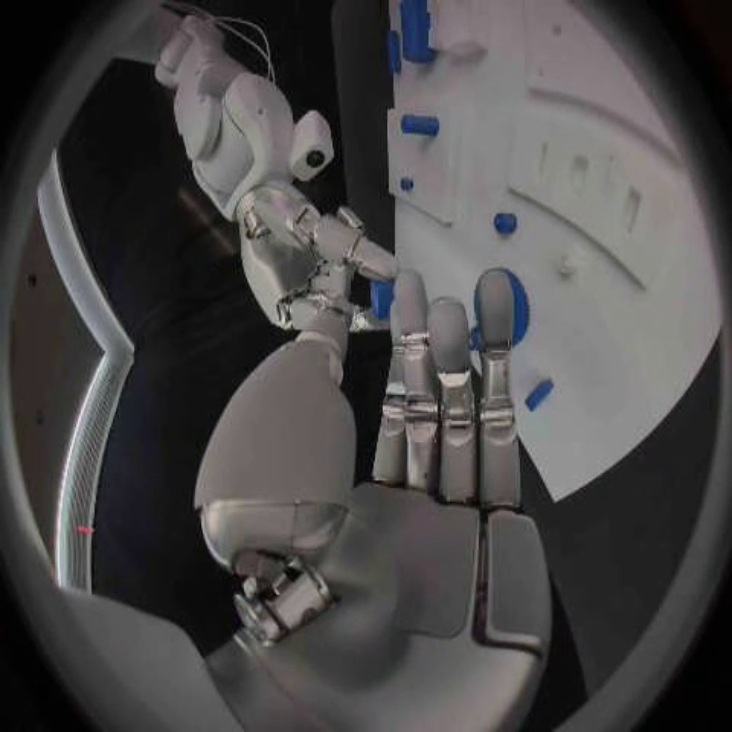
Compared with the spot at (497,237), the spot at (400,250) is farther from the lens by 7.7 in.
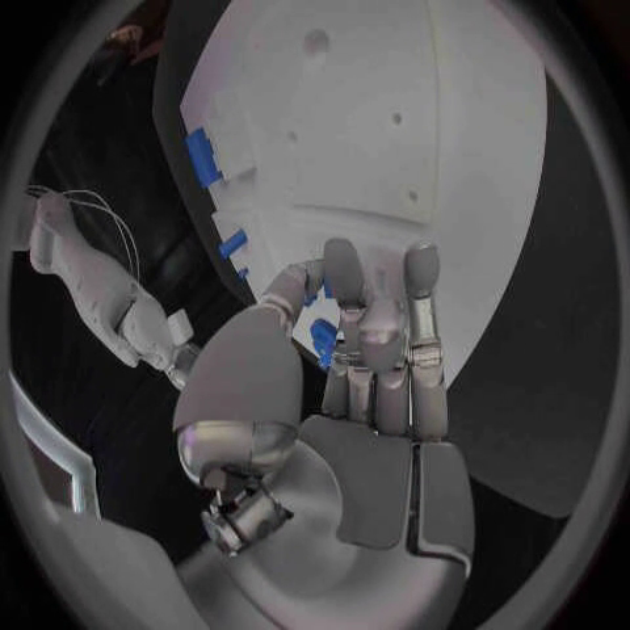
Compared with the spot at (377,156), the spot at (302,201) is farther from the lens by 2.0 in.
